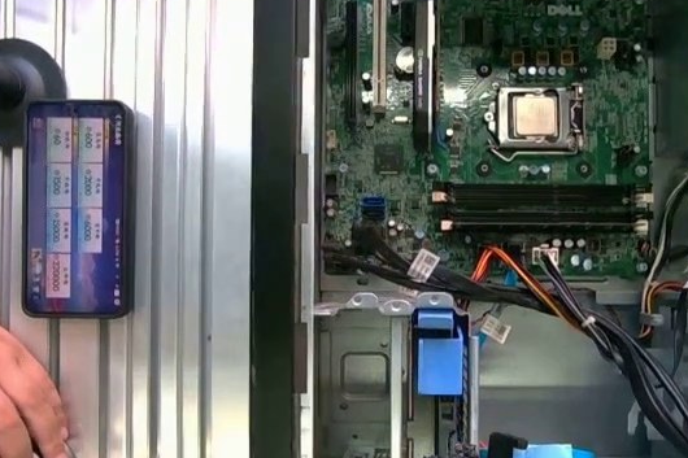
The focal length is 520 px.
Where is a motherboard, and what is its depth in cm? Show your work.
Pixel: (487, 99)
Edge pixels: (326, 119), (648, 119)
Apparent size = 648 − 326 = 322 px
True size ≈ 24.3 cm
Depth = focal length × true size / apparent size = 520 × 24.3 / 322 = 39.2 cm
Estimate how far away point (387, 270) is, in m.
0.322
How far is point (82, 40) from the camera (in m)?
0.401
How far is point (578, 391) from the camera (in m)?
0.398
